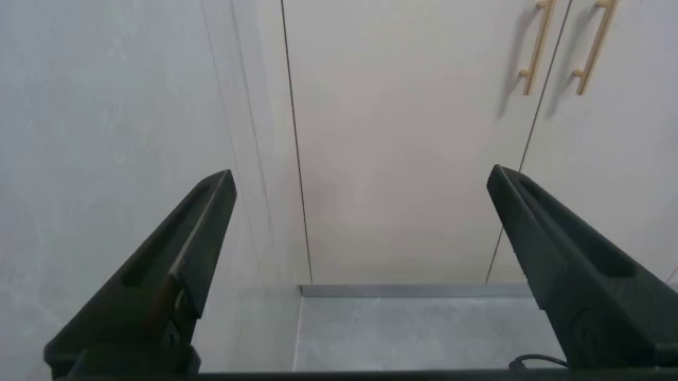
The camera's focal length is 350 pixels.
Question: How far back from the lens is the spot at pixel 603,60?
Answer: 57.8 cm

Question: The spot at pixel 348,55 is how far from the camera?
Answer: 57.3 cm

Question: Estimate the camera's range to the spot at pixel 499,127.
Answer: 65.2 cm

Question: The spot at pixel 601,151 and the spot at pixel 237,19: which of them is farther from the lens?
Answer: The spot at pixel 601,151

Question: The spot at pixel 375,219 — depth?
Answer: 77.4 cm

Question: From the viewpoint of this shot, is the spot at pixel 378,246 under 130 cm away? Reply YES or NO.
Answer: YES

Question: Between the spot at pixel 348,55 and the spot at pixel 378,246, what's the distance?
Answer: 44.0 cm

